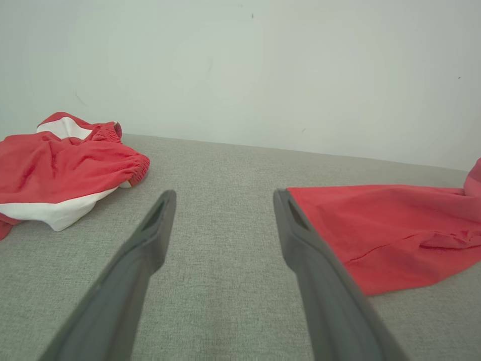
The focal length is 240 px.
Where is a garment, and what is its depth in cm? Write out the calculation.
Pixel: (407, 233)
Opposite edges: (413, 186), (430, 284)
Span in pixels = sqrt((430 - 413)^2 + (284 - 186)^2) = 99 px
True span ≈ 10.7 cm
Distance = focal length * true span / span in pixels = 240 * 10.7 / 99 = 25.9 cm
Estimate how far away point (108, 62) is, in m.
0.556
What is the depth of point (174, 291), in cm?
20.1
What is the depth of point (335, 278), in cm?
6.6
